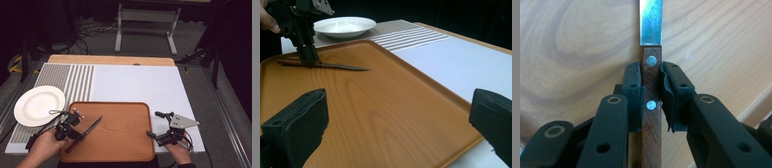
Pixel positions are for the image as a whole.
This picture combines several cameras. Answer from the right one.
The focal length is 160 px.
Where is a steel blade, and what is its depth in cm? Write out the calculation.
Position in the image: (651, 19)
Edges: (640, 20), (661, 20)
Apparent size = 661 − 640 = 21 px
True size ≈ 1.3 cm
Distance = focal length × true size / apparent size = 160 × 1.3 / 21 = 9.9 cm
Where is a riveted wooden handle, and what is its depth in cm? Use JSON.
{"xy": [651, 104], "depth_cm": 9.5}
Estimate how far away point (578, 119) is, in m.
0.103
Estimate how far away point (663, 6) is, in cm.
10.8
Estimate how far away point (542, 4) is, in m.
0.089
